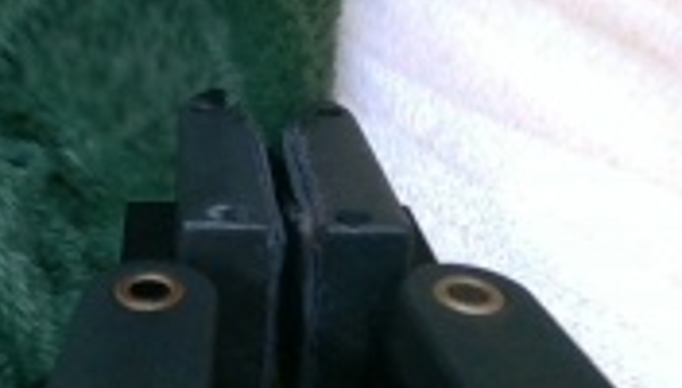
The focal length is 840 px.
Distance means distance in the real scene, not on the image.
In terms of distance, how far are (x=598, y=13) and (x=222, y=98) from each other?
0.075m

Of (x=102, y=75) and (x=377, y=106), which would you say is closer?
(x=102, y=75)

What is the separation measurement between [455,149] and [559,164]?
0.051ft

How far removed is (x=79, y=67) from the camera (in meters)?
0.105

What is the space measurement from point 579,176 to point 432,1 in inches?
1.43

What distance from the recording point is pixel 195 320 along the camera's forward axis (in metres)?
0.065

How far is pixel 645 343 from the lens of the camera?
0.430ft

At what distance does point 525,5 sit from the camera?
145 mm

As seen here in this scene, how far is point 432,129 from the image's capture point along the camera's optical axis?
0.454 ft

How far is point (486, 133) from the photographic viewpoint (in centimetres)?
13.9

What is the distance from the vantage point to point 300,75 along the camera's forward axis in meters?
0.100

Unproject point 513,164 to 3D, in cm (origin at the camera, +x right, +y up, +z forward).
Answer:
(2.6, 0.5, 13.7)

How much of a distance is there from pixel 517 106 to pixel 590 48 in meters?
0.016

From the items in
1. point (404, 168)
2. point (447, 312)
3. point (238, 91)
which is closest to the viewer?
point (447, 312)

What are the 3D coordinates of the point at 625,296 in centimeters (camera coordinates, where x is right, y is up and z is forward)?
(3.9, -1.4, 13.3)

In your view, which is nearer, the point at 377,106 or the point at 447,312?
the point at 447,312

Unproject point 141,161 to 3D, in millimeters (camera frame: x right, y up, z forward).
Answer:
(-24, 4, 100)

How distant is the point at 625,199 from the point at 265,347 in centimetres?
7.8

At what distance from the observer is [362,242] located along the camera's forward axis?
0.252 ft

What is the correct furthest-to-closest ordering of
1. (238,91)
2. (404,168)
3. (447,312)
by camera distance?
(404,168) → (238,91) → (447,312)

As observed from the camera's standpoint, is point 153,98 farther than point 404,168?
No

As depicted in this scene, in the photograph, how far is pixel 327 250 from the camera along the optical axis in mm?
76
